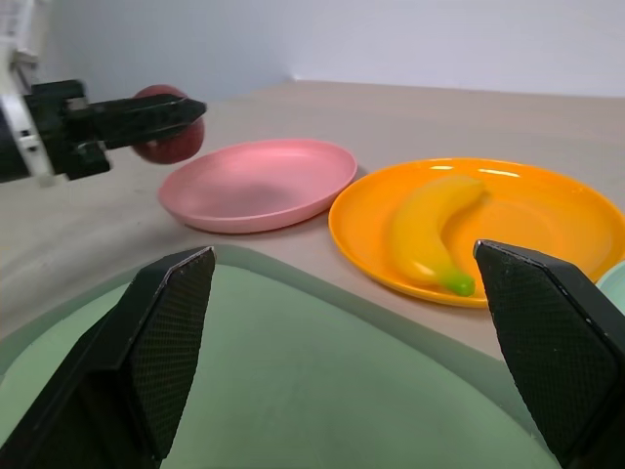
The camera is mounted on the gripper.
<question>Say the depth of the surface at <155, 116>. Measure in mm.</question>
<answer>~244 millimetres</answer>
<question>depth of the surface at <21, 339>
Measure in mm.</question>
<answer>~241 millimetres</answer>
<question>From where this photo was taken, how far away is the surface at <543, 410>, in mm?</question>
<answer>~73 millimetres</answer>
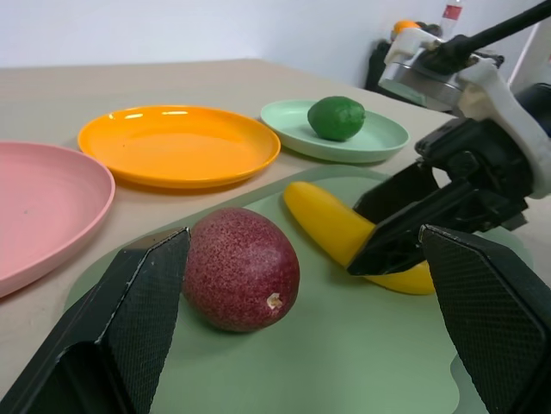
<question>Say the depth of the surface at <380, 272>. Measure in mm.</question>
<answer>~195 millimetres</answer>
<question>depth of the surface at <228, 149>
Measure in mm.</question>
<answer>~379 millimetres</answer>
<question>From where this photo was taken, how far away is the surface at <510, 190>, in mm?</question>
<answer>~170 millimetres</answer>
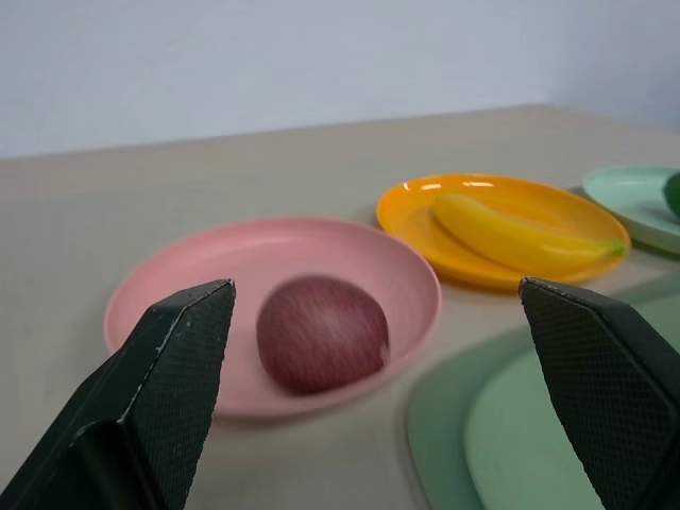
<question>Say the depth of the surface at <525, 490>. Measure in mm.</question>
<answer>~159 millimetres</answer>
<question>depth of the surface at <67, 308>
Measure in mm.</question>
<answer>~267 millimetres</answer>
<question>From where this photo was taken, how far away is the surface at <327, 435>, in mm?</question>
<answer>~189 millimetres</answer>
